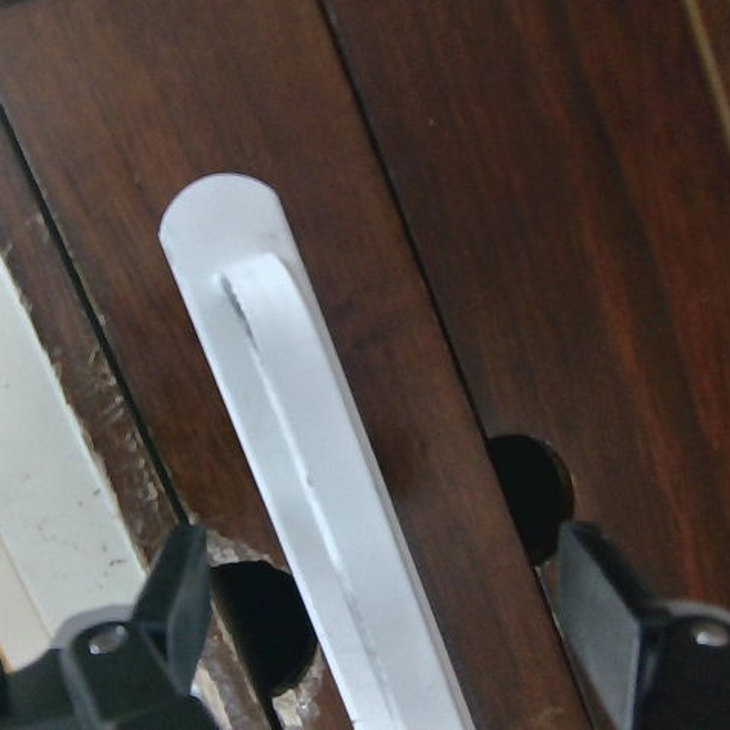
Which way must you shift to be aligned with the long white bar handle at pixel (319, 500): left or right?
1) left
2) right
1
